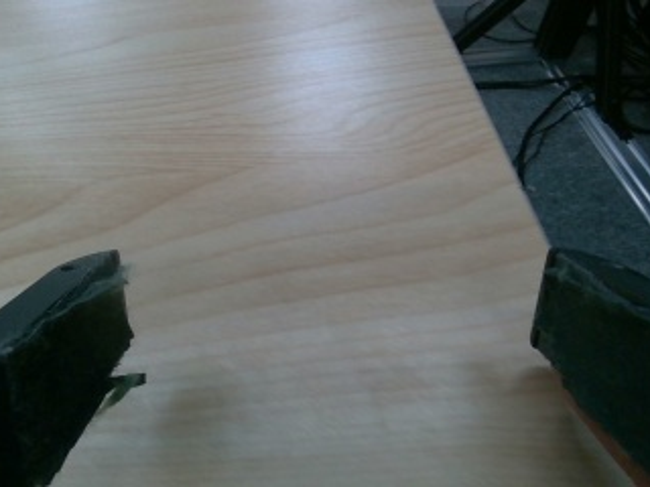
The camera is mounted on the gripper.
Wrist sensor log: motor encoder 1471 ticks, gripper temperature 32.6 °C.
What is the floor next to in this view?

The floor is next to the right-hand edge of the wooden table.

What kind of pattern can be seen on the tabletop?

The tabletop has a light wood-grain pattern with wavy lines.

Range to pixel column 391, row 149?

0.155m

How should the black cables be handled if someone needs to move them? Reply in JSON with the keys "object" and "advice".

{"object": "black cables", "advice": "Lift them gently without yanking, and check what they are connected to first."}

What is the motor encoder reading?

1471 ticks

